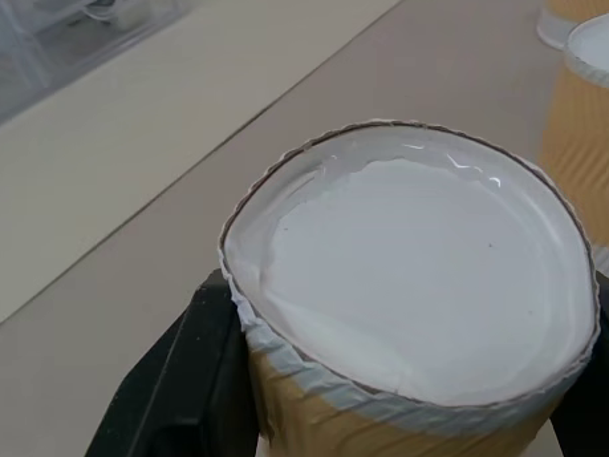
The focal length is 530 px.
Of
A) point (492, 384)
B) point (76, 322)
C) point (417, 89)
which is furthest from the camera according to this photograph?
point (417, 89)

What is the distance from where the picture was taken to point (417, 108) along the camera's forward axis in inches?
12.09

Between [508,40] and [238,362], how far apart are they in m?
0.342

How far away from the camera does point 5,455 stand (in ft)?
0.652

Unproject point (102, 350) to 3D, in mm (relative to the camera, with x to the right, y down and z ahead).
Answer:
(-84, 51, 226)

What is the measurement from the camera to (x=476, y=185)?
8.6 centimetres

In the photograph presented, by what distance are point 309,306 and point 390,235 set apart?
0.70 inches

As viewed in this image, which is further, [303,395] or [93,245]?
[93,245]

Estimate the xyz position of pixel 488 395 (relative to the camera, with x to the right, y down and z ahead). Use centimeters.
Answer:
(2.2, 2.0, 6.1)

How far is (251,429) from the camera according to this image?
7.6 centimetres

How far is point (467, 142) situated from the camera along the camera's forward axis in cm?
8.9

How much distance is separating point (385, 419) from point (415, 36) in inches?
14.36

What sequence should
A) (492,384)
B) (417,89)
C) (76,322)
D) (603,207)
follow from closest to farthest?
(492,384), (603,207), (76,322), (417,89)

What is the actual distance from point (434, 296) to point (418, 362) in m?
0.012

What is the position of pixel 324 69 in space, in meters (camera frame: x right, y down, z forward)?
(0.014, -0.111, 0.371)

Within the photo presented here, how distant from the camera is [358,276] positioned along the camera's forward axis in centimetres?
7.7

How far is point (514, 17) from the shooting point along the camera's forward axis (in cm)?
36.8

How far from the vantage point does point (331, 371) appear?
62mm

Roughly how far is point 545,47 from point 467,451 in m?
0.329

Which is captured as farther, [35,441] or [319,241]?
[35,441]

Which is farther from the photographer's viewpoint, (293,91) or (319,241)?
(293,91)

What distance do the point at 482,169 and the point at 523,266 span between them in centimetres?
2.0

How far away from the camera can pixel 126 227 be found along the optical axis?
28.5 centimetres
